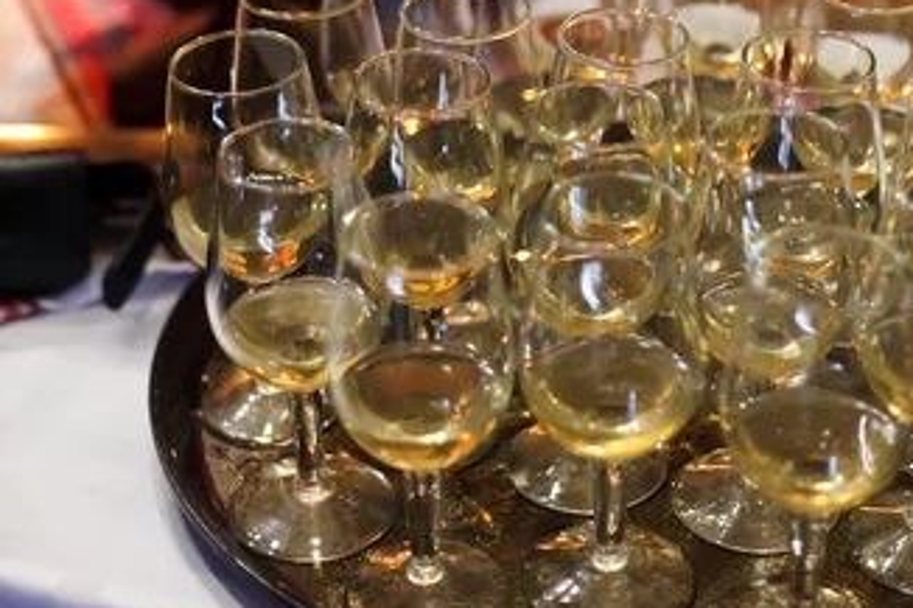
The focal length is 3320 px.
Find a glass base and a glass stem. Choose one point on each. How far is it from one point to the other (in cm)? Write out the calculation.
Glass base: at (312, 511), depth ≈ 125.7 cm
Glass stem: at (609, 519), depth ≈ 122.4 cm
Offset across the image ≈ 11.2 cm
Depth offset = 125.7 - 122.4 = 3.3 cm
Straight-line distance = √(offset across the image² + depth offset²) = √(11.2² + 3.3²) = 11.7 cm
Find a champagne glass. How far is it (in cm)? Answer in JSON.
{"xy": [427, 407], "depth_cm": 117.1}
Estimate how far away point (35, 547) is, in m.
1.26
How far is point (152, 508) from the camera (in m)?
1.28
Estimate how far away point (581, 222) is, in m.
1.22
